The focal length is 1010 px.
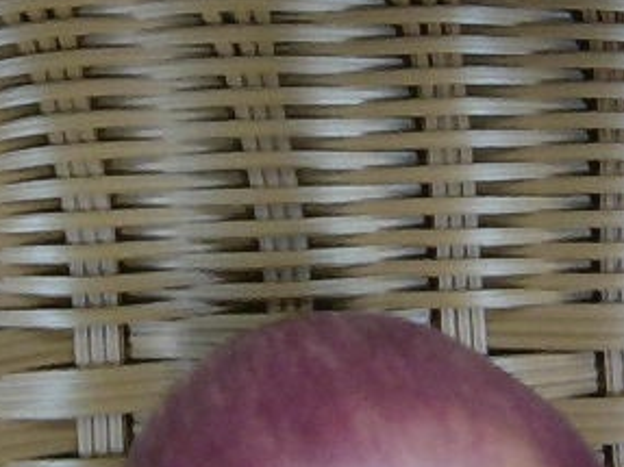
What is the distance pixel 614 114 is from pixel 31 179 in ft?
0.342

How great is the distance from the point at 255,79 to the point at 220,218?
2.5cm

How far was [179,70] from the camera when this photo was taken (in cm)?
17.4

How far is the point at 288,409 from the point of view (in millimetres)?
126

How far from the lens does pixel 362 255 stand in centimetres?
18.1

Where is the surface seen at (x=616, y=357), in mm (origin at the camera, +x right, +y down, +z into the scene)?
(55, 22, 188)

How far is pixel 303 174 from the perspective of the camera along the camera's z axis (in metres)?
0.180

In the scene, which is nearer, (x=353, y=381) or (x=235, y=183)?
(x=353, y=381)

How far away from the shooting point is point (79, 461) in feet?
0.581

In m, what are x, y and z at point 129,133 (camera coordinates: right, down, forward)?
(-0.032, -0.018, 0.176)

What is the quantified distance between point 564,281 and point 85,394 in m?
0.087

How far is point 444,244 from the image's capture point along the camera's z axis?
0.597ft

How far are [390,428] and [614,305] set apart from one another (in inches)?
3.06

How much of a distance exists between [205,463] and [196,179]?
0.064m

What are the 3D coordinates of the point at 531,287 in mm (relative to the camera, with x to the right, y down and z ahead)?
(39, 10, 185)

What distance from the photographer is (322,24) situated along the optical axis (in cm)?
17.7

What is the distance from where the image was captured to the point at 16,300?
17.6 cm

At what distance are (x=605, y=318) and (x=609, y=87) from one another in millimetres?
42

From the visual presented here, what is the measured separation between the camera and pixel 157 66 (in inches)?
6.82
